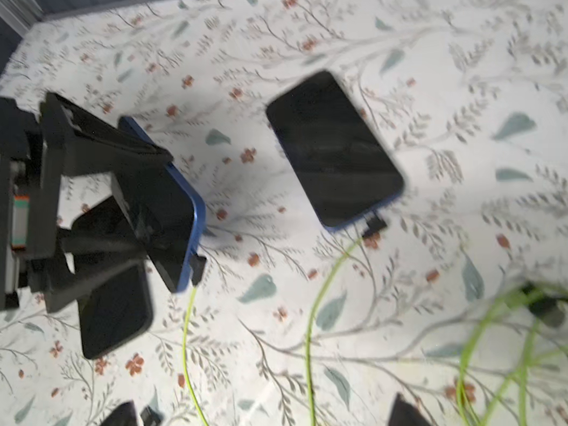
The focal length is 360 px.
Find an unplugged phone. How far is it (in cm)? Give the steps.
Pixel: (350, 179)
Edge pixels: (295, 172), (369, 127)
Apparent span = √((369 - 295)² + (172 - 127)²) = 87 px
Physical span ≈ 7.1 cm
Distance from the camera = focal length × physical span / apparent span = 360 × 7.1 / 87 = 29.4 cm
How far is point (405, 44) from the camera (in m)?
0.34
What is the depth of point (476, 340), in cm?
22.7
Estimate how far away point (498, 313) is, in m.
0.23
